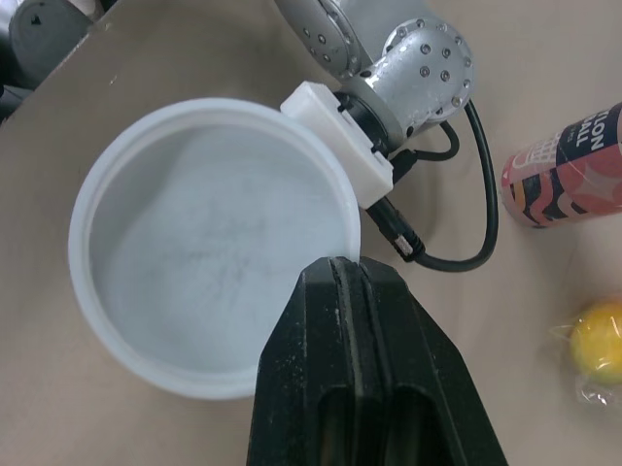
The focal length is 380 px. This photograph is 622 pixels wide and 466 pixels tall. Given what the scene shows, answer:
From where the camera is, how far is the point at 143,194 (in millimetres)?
102

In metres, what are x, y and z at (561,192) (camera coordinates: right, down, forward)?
(0.167, -0.029, 0.253)

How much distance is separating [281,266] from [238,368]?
30 mm

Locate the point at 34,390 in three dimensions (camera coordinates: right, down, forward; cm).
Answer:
(-14.7, 8.3, 20.0)

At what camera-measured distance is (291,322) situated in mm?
66

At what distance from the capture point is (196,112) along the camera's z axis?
0.314ft

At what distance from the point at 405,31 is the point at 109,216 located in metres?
0.16

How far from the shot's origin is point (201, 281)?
0.365ft

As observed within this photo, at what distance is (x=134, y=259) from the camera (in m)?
0.10

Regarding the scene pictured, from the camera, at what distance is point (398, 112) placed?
0.18 metres

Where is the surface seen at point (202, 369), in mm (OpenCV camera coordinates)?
(-28, 35, 98)

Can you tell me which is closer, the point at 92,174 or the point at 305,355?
the point at 305,355

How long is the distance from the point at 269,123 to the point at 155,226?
0.04 m

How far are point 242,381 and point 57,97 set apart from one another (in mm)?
214

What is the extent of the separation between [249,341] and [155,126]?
0.06 metres

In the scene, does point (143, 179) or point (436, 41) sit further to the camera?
point (436, 41)

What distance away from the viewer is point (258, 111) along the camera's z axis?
98 mm

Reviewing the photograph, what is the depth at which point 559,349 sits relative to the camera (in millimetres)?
306

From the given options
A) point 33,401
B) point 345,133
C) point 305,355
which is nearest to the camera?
point 305,355

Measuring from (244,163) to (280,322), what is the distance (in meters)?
0.06

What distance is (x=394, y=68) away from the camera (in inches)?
7.02

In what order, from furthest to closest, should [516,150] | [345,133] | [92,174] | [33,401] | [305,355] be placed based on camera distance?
[516,150] > [33,401] > [345,133] > [92,174] > [305,355]

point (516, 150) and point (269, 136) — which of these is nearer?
point (269, 136)
